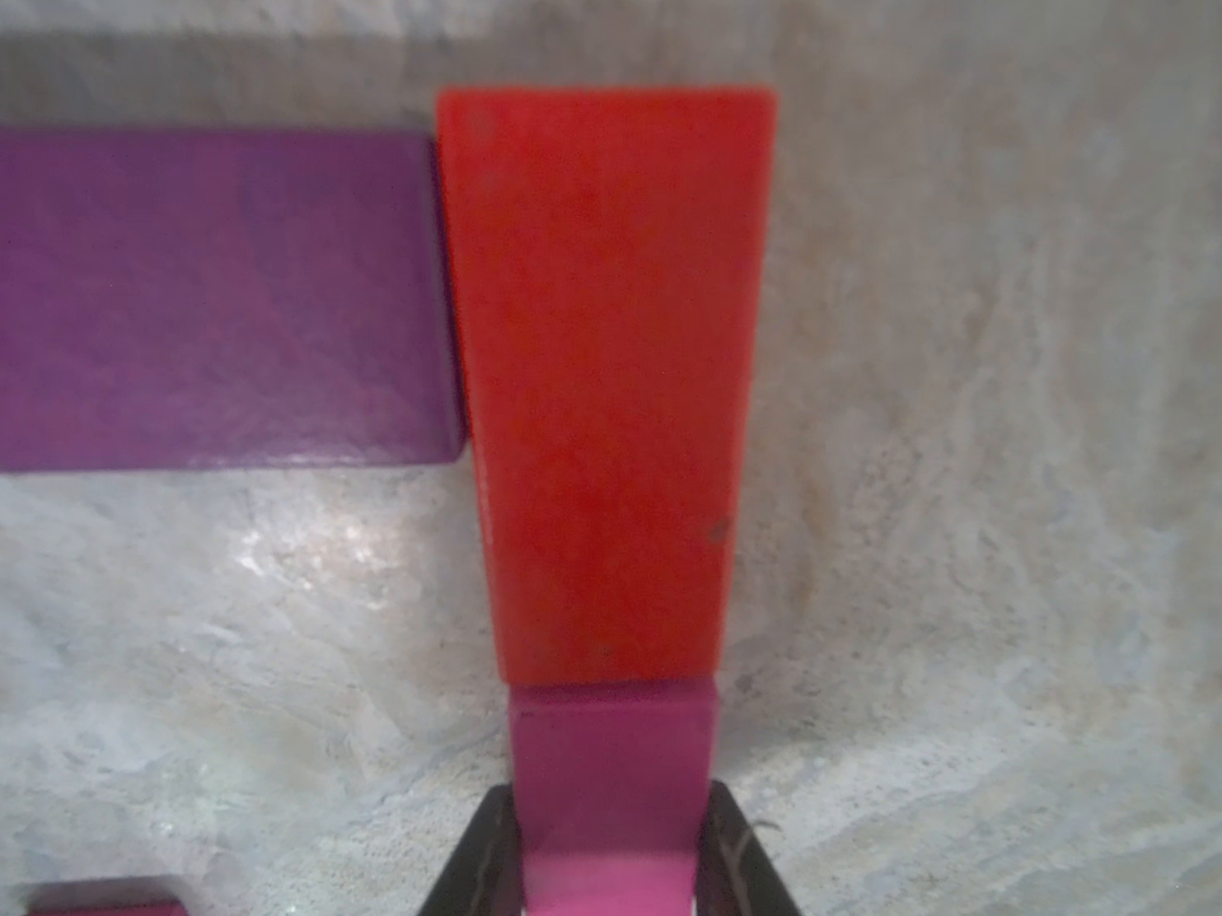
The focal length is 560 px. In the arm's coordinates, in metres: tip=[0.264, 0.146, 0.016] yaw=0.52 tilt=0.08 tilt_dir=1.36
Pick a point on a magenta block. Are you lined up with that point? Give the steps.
Magenta block: at (611, 736)
Where the gripper would land: (609, 801)
Gap right in the picture ~ -0.001 m
Gap up in the picture ~ 0.027 m
Picture right, in the arm's axes = (cos(yaw), sin(yaw)) = (cos(0.52), sin(0.52)) = (0.868, 0.497)
Picture up, in the arm's axes = (-sin(yaw), cos(yaw)) = (-0.497, 0.868)
Move = gap right * picture right + gap up * picture up = -0.001 * (0.868, 0.497) + 0.027 * (-0.497, 0.868) = (-0.014, 0.023) m
Goal = tip + move = (0.264, 0.146) + (-0.014, 0.023) = (0.250, 0.169) m
Distance to move = sqrt((-0.014)**2 + 0.023**2) = 0.027 m
Lined up (within 0.02 m)? 0.027 >= 0.02, so no
